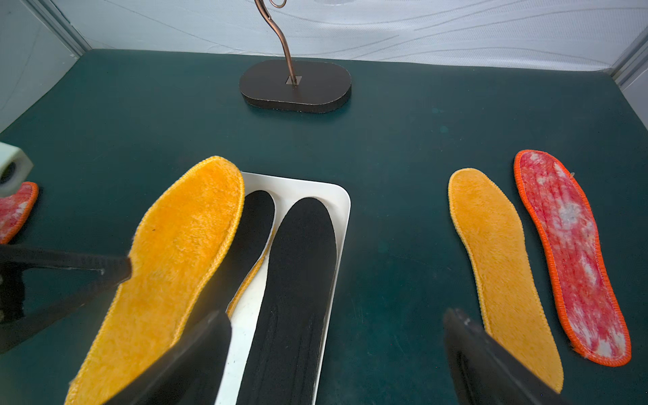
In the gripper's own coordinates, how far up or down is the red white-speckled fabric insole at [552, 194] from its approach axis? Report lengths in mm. down 43
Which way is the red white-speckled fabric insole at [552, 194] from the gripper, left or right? right
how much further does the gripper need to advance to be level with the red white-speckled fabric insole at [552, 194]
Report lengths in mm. 213
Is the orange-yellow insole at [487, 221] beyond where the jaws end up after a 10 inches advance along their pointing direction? nope
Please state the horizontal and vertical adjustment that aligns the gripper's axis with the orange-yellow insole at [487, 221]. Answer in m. right 0.198; down 0.066
